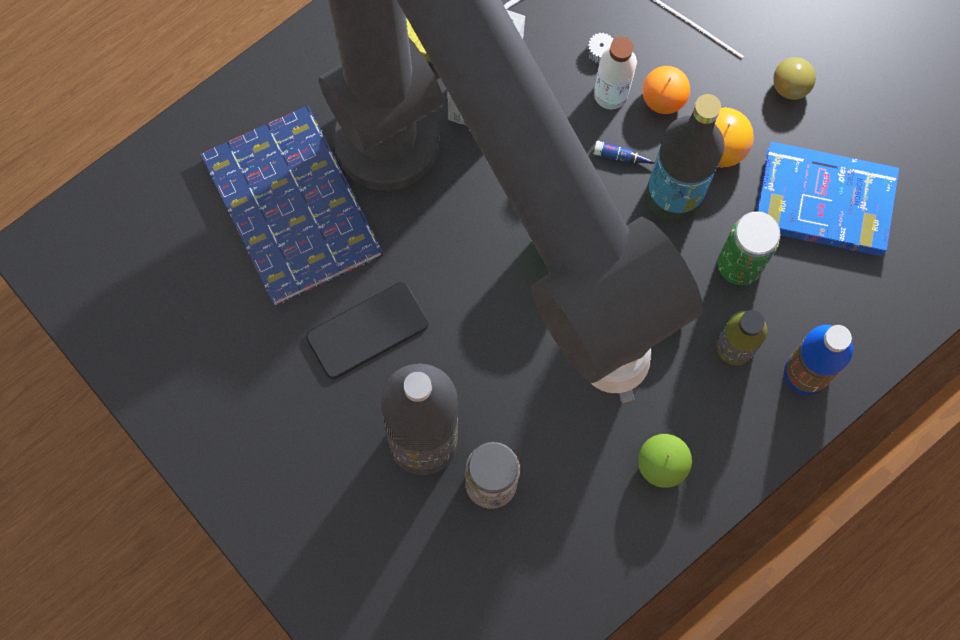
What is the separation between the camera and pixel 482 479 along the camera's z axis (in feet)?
6.142

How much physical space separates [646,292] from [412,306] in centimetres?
69.9

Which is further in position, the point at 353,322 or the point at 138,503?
the point at 138,503

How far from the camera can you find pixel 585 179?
4.580 ft

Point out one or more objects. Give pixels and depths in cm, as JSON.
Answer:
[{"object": "bottle", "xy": [686, 163], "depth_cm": 190.1}]

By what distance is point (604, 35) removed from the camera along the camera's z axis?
2.139 m

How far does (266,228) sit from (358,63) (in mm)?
344

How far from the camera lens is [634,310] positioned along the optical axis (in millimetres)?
1385

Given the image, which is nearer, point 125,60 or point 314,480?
point 314,480

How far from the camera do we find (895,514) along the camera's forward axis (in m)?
2.693

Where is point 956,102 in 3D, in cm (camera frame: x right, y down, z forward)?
(65.4, -29.9, 214.3)

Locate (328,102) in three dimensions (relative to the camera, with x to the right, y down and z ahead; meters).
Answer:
(-0.192, -0.276, 1.979)

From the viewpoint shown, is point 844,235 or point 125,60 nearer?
point 844,235

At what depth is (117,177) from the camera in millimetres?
2096

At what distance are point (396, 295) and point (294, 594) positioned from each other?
407mm

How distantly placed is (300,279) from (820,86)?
760mm

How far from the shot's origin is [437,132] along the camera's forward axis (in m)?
2.084

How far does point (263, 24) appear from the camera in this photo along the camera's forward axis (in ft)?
9.604
